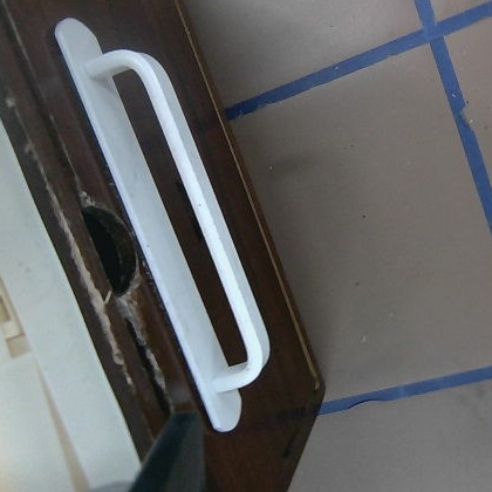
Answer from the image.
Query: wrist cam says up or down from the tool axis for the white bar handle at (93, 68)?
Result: up
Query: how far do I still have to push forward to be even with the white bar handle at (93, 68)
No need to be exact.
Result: approximately 92 mm
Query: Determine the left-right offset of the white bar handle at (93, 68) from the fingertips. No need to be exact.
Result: 115 mm to the left
